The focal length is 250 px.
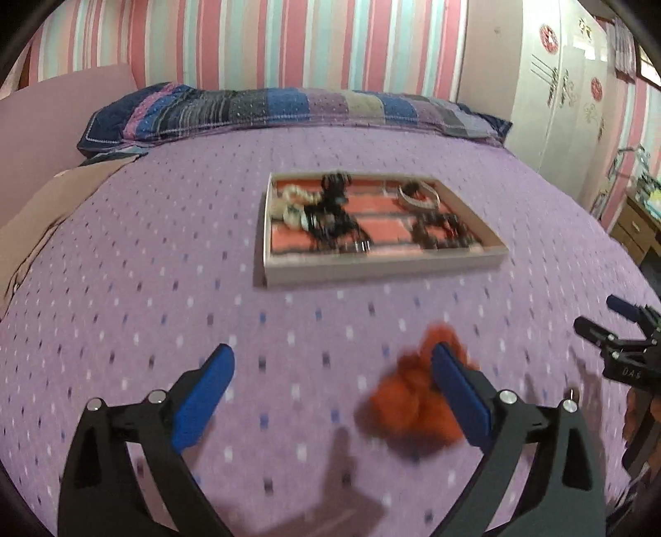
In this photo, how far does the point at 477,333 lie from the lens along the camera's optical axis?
234mm

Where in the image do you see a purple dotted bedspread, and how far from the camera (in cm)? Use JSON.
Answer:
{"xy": [165, 269], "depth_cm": 27.5}

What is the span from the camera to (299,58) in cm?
116.3

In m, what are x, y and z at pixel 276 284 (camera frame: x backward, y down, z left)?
(-0.267, 0.015, 0.058)

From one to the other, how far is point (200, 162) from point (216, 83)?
3.708ft

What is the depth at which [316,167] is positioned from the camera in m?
0.531

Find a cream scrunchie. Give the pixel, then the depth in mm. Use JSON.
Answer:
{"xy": [290, 210], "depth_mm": 349}

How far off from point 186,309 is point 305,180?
0.994ft

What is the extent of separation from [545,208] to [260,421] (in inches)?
33.22

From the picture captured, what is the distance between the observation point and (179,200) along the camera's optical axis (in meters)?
0.415

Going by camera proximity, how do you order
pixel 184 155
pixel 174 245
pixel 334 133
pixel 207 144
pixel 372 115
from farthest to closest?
pixel 372 115 → pixel 334 133 → pixel 207 144 → pixel 184 155 → pixel 174 245

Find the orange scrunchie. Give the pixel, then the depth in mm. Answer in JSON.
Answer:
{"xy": [408, 405], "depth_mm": 145}

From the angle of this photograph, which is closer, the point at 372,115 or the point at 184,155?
the point at 184,155

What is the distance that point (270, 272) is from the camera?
25.6 centimetres

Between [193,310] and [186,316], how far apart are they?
0.39 inches

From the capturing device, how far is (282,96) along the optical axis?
870mm

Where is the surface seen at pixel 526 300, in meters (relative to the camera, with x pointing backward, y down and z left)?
(-0.272, 0.041, -0.267)

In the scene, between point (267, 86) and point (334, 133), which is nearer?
point (334, 133)

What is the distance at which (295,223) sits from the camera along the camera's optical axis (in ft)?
1.107

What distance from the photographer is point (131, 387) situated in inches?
6.20

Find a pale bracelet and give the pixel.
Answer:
(419,196)
